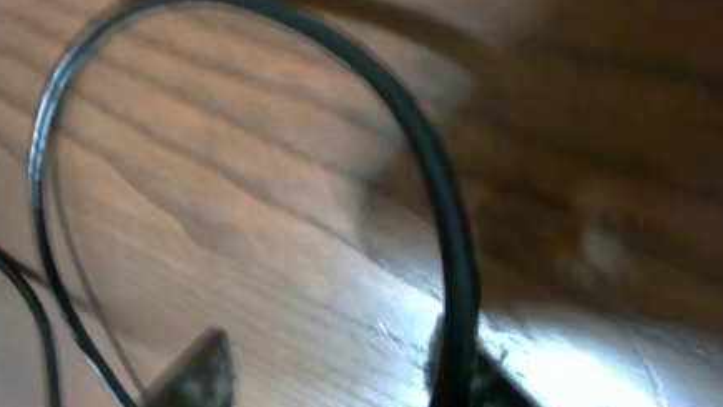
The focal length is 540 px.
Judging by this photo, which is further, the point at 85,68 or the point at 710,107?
the point at 85,68

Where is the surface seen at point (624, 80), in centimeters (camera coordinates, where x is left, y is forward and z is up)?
(-3.9, 8.2, 1.8)

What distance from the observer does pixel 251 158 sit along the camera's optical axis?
0.402 feet

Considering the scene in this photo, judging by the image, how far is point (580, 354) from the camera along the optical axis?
9.9 centimetres

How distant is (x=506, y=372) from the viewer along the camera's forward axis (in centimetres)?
10.8

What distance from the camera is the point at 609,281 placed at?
0.09 m

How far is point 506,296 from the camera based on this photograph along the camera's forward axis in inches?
4.04

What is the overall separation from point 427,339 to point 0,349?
0.697 ft

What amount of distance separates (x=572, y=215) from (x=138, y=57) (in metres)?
0.11

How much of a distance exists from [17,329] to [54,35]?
0.13m

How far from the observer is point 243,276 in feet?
0.45

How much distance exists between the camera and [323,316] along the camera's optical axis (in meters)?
0.13

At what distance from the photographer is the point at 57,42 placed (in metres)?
0.14

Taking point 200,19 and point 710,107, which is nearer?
point 710,107

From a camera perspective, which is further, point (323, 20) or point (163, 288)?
point (163, 288)

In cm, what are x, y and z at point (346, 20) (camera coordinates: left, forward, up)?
(0.3, 10.0, 3.4)

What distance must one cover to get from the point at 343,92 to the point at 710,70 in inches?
2.33
